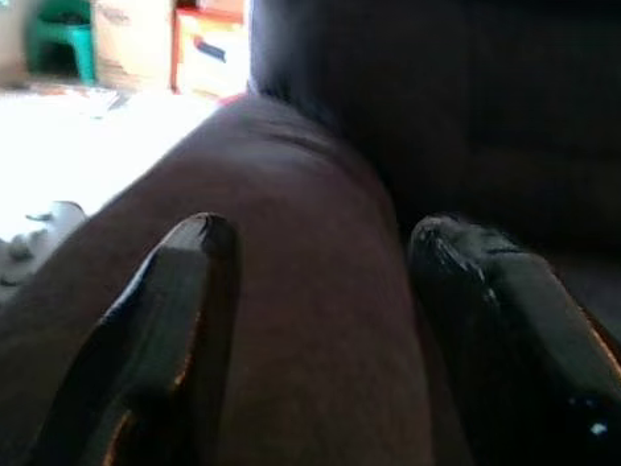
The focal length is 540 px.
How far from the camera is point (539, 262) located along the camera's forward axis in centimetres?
7.4

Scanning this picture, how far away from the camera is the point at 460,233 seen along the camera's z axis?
0.091 meters

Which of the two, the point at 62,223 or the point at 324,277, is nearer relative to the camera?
the point at 324,277

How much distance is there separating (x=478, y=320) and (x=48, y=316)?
0.245 m

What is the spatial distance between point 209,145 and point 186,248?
450mm

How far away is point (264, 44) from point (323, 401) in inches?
21.37

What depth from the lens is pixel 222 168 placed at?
450 millimetres

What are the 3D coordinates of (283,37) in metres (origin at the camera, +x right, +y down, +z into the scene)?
(-0.036, -0.253, 0.671)

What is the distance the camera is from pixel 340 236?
415 mm

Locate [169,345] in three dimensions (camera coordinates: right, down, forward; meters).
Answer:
(-0.016, 0.013, 0.061)

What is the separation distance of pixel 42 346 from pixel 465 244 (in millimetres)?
227

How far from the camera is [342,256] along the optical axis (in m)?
0.392

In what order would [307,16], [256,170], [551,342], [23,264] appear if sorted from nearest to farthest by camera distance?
1. [551,342]
2. [256,170]
3. [307,16]
4. [23,264]

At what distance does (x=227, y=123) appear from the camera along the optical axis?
59.2 centimetres

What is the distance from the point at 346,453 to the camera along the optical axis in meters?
0.255

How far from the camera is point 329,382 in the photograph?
0.282 m

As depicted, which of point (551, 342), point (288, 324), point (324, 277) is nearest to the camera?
point (551, 342)

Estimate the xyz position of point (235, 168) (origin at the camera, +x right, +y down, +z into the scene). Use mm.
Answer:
(-65, -56, 454)

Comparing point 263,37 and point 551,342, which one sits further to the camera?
point 263,37

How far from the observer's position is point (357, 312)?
34.9cm

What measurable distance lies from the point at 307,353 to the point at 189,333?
0.763ft

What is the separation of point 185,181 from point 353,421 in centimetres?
22.9

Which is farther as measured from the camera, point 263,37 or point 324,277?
point 263,37
